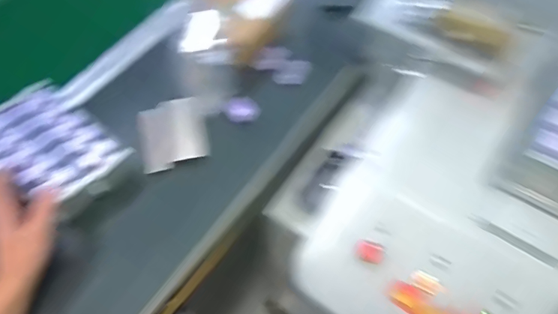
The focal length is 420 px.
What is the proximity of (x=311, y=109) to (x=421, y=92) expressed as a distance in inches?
6.10

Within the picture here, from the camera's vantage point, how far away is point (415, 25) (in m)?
0.572

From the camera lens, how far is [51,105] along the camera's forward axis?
547 mm

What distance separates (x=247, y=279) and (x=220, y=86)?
0.714 m

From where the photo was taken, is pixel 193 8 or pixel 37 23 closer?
pixel 193 8

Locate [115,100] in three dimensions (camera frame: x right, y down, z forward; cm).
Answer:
(-25.3, -8.7, 62.8)

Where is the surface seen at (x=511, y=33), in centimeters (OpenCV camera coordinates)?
(27.8, -14.8, 52.5)

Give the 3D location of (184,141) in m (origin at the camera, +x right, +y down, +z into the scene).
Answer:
(-0.130, -0.022, 0.564)

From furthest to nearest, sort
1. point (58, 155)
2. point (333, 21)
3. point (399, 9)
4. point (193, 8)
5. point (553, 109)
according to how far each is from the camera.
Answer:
point (333, 21)
point (193, 8)
point (399, 9)
point (58, 155)
point (553, 109)

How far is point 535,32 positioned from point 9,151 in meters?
0.652

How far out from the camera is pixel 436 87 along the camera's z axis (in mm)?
582

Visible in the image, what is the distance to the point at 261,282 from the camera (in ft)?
3.796

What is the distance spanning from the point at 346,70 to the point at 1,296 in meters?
0.564

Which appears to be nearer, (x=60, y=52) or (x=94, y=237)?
(x=94, y=237)

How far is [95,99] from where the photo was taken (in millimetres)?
622

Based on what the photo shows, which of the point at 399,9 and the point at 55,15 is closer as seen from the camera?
the point at 399,9

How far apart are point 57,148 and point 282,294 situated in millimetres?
789

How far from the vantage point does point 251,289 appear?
3.774 feet

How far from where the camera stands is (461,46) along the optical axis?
554 mm

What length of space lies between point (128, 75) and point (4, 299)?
36.9cm

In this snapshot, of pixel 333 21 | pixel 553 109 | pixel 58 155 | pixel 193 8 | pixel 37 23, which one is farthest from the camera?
pixel 37 23

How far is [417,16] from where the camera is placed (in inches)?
22.23

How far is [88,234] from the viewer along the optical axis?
511mm
